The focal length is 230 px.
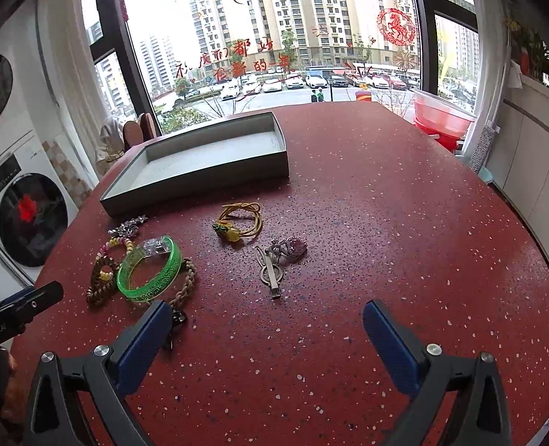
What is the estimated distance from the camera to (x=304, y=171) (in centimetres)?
29.2

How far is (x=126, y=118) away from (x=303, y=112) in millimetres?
1128

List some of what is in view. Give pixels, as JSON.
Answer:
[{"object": "red paper horse cutout", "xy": [397, 25]}]

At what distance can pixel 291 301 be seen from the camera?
0.161 m

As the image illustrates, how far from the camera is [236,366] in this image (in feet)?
0.421

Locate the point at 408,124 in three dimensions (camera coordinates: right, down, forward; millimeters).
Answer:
(298, -222, 405)

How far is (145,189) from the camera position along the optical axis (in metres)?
0.271

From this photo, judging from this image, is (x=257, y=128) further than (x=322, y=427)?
Yes

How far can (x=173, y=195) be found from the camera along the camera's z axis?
284 millimetres

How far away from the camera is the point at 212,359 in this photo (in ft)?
0.439

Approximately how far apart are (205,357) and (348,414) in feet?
0.343

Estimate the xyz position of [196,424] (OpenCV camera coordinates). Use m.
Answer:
(-0.050, 0.131, 0.097)

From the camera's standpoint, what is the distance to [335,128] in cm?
39.9

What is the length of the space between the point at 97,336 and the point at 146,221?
164mm

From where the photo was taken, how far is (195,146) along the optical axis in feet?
1.410

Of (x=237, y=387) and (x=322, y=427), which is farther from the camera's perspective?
(x=237, y=387)

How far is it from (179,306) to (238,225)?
0.102m

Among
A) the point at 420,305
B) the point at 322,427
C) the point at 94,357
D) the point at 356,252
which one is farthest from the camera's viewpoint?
the point at 356,252
